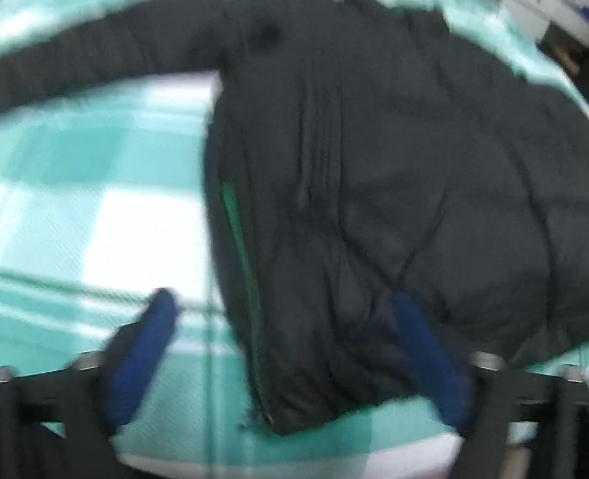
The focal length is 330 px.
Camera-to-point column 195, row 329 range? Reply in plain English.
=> Looking through the camera, point column 195, row 329 is about 18.7 cm away.
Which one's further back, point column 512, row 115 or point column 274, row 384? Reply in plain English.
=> Of point column 512, row 115 and point column 274, row 384, the one sitting further away is point column 512, row 115.
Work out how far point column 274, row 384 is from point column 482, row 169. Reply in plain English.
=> Between point column 274, row 384 and point column 482, row 169, the distance is 22.9 cm.
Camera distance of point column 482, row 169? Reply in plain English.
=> The distance from the camera to point column 482, row 169 is 24.3 cm.
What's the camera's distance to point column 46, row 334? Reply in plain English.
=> The depth of point column 46, row 334 is 15.6 cm.
